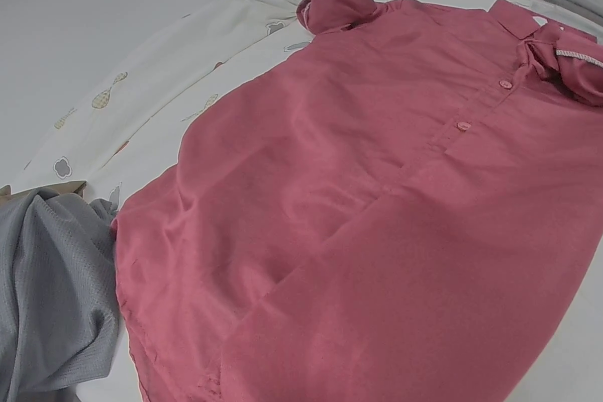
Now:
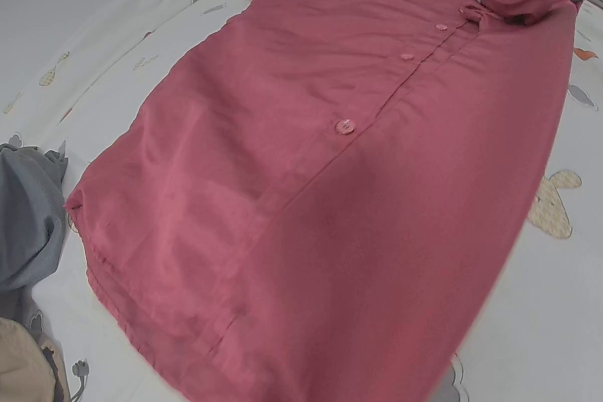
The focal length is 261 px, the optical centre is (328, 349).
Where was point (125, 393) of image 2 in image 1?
out of view
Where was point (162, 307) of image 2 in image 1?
out of view
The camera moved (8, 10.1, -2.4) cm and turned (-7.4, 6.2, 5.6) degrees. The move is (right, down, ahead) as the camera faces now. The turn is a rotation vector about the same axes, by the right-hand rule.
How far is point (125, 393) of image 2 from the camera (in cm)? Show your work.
Same point in image 1: out of view, so can't triangulate
Depth ≈ 16.2 cm
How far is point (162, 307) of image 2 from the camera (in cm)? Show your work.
Same point in image 1: out of view, so can't triangulate
Depth ≈ 15.5 cm
